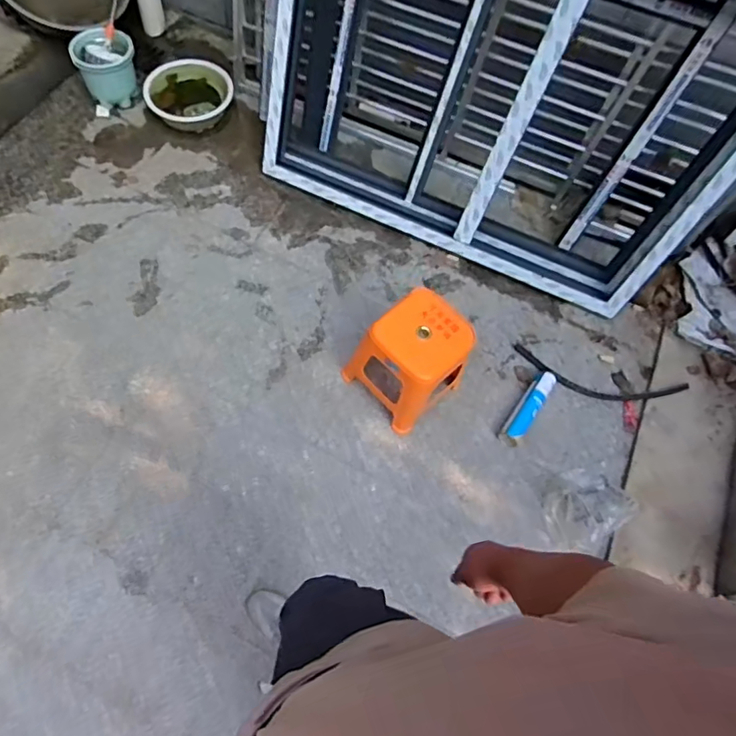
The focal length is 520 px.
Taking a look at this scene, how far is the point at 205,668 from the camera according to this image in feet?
4.493

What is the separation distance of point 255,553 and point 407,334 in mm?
791

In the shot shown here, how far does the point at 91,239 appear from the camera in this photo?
185.3cm

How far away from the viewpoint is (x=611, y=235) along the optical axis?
216.5 centimetres

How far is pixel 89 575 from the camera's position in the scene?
1.401 metres

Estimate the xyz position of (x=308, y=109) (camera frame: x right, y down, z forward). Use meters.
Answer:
(-0.247, -1.024, 2.080)

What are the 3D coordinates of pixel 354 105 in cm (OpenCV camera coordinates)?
(-7.2, -110.1, 222.9)

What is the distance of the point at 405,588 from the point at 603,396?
3.154 feet

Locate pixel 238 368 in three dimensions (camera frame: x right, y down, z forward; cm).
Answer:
(-44.2, 0.3, 170.2)

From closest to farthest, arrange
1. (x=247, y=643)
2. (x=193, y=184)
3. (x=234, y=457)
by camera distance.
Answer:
(x=247, y=643), (x=234, y=457), (x=193, y=184)

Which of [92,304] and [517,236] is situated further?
[517,236]

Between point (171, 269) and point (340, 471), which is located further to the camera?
point (171, 269)

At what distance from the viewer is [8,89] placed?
6.759ft

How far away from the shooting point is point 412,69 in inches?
81.08

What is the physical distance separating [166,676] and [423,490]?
2.998 feet

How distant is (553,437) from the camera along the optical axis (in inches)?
69.96

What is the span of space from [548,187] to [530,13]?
61.8 cm

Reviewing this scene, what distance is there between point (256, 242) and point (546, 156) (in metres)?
1.154

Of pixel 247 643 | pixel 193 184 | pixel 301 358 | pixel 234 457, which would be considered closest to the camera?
pixel 247 643

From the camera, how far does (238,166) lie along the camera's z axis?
2.107 meters

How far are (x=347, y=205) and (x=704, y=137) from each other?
3.756ft

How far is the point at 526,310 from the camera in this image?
1.999m

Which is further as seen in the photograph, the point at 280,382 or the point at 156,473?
the point at 280,382
